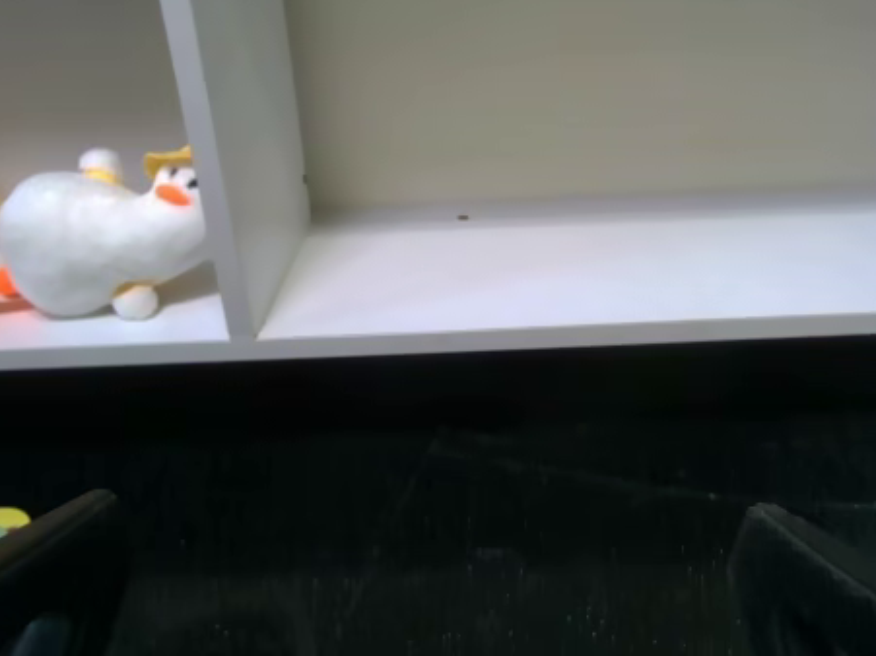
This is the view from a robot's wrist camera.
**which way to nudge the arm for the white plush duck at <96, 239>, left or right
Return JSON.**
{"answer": "left"}

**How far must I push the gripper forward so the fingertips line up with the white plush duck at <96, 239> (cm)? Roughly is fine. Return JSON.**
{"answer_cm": 22}

